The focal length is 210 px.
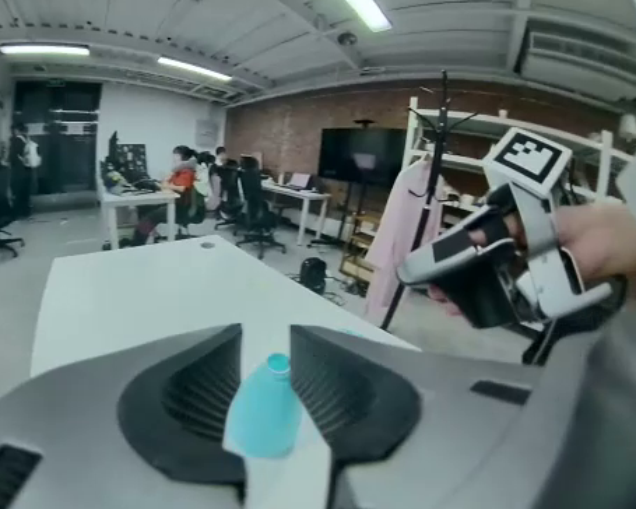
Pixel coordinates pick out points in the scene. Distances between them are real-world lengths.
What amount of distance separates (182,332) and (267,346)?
16.1cm

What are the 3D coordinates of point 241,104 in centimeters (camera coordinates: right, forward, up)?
(-164.1, 389.4, 347.7)

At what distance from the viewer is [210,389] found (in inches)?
3.20

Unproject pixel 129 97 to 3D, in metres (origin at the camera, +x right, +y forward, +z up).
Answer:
(-3.665, 2.417, 3.146)

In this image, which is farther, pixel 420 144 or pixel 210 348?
pixel 420 144

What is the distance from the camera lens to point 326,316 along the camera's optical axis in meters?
0.490

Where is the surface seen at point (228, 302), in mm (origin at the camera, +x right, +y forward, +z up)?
(-198, 451, -115)

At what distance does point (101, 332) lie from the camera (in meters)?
0.249

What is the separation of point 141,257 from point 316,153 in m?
3.291

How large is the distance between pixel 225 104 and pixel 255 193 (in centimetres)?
384.8

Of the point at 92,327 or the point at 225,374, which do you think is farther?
the point at 92,327

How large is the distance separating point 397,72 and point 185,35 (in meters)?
3.070

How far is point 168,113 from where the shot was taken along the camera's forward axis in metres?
3.224

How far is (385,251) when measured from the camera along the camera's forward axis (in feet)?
4.023

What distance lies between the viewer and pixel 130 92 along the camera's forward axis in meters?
2.402

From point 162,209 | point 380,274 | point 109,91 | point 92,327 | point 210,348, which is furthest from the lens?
point 109,91

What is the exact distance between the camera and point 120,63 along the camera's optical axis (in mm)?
1591

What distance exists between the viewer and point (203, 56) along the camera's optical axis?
86.79 inches

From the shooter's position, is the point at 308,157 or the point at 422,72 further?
the point at 308,157

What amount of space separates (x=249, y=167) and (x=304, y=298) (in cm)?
205.6

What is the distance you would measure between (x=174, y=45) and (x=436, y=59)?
386.2 centimetres

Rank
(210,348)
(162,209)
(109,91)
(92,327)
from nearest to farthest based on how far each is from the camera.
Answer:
(210,348) < (92,327) < (162,209) < (109,91)

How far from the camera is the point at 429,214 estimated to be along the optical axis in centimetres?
120.2
